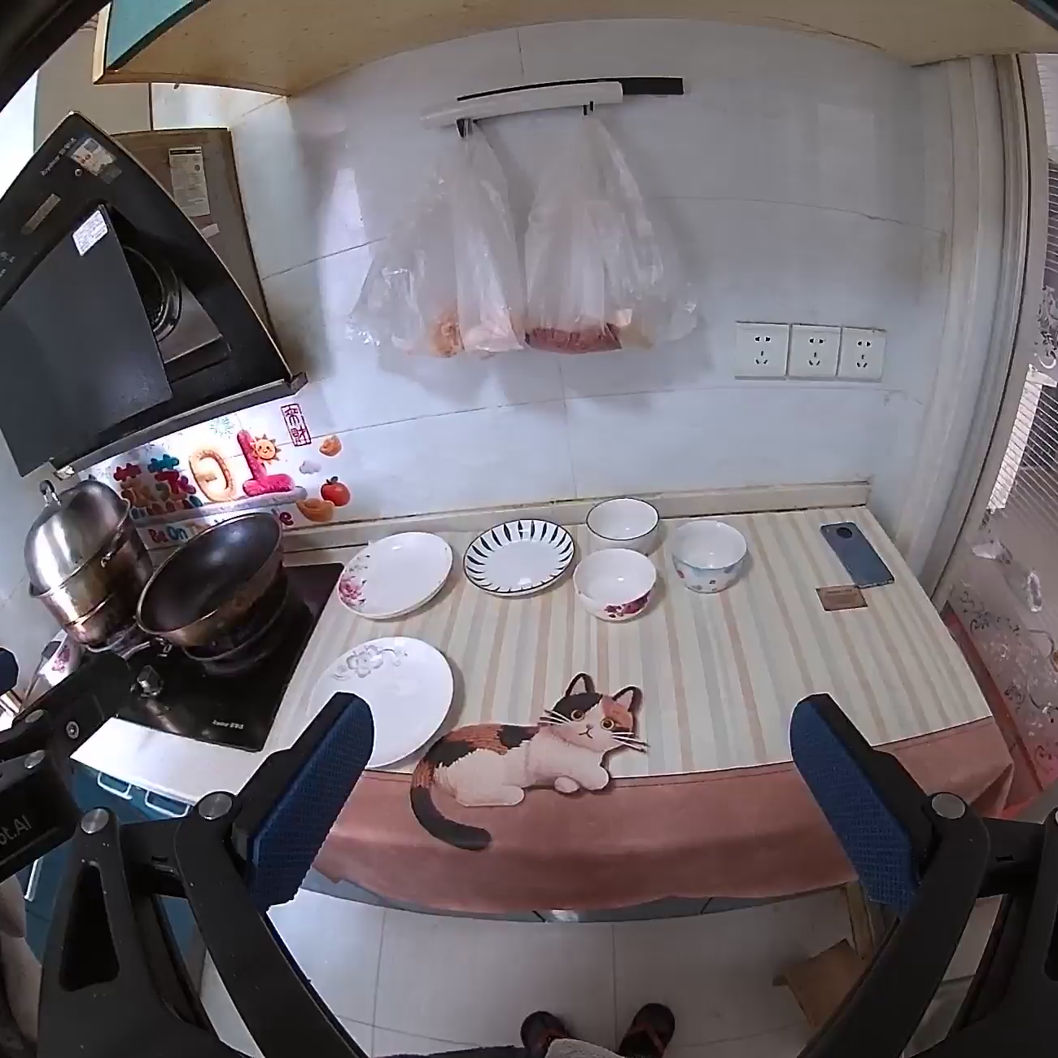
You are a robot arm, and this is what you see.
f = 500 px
Find a small brown card and give the pixel.
[843, 596]
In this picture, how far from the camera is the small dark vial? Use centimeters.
No small dark vial visible.
Point to the pink-flowered plate, then give the depth in centimeters.
[404, 575], 80.6 cm
